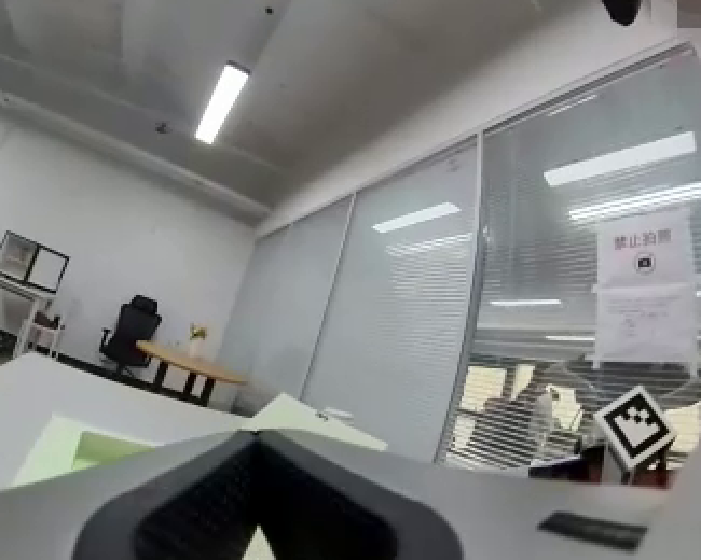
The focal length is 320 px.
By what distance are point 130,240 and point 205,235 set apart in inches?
38.22

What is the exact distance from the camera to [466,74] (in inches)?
79.65

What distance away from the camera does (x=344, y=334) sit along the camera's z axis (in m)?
2.017

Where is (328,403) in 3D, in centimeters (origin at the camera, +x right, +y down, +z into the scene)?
(-9.9, 71.3, 183.8)

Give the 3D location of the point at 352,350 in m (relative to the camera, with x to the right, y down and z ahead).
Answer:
(0.021, 0.400, 1.894)

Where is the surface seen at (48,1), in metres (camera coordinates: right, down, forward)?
(-2.738, -2.978, 1.700)

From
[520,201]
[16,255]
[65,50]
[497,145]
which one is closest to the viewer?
[520,201]

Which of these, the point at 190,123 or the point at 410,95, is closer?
the point at 410,95

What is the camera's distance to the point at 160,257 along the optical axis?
3.433 metres

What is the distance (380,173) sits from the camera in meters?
2.360

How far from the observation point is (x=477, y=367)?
1.318 meters

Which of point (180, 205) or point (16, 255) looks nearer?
point (16, 255)

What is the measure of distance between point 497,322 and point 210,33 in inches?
130.76

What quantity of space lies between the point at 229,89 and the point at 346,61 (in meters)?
1.153

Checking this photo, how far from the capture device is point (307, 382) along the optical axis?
81.79 inches

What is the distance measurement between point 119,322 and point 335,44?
356.1cm

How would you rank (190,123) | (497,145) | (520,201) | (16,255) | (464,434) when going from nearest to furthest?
(464,434) → (520,201) → (497,145) → (16,255) → (190,123)

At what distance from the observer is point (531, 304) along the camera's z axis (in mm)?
1250

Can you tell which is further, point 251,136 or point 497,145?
point 251,136

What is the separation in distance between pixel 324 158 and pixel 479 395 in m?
2.803

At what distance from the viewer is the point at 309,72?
2.876 m

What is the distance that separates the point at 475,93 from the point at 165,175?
352.8 cm

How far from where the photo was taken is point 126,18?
7.064ft
